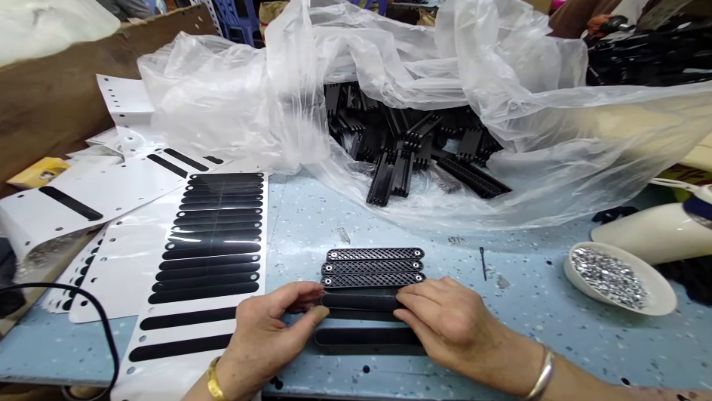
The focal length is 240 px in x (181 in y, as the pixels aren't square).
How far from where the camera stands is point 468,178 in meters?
0.475

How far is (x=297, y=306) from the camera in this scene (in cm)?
31.4

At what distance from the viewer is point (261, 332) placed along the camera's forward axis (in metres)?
0.237

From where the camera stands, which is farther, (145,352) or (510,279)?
(510,279)

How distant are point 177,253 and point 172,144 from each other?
10.18 inches

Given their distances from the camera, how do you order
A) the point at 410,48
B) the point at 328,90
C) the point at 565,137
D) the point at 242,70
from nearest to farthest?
1. the point at 242,70
2. the point at 565,137
3. the point at 410,48
4. the point at 328,90

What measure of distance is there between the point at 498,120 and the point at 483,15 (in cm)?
16.7

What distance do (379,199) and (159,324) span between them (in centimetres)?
37.2

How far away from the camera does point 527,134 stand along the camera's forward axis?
0.410m

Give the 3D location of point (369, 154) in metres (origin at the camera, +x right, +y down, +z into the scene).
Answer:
(0.025, -0.121, 0.458)

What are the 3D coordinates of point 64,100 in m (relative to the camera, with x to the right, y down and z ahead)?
(-0.556, -0.250, 0.371)

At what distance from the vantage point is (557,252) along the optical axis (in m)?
0.432

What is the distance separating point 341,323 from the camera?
31.7 cm

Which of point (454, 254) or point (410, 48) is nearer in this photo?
point (454, 254)

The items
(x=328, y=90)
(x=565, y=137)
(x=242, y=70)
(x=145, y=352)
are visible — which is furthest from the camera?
(x=328, y=90)

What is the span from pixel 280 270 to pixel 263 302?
0.342ft

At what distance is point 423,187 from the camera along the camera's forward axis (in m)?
0.481

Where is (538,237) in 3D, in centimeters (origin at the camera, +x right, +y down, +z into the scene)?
(30.6, 7.8, 44.7)

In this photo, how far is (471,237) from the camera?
42.7 centimetres

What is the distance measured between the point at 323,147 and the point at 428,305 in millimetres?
328

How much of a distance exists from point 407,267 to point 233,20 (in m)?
2.705

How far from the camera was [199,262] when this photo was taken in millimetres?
339
